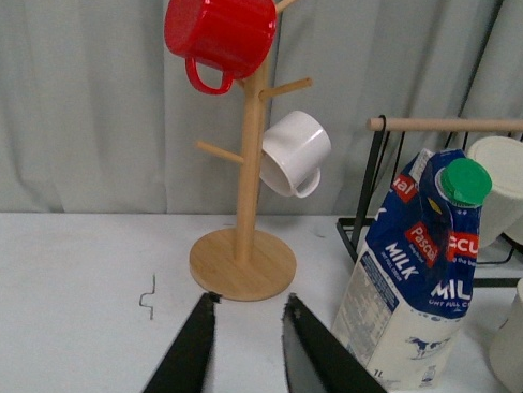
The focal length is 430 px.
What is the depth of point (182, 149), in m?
0.53
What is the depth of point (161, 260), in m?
0.52
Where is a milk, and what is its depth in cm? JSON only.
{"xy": [416, 275], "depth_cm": 31.8}
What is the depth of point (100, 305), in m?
0.46
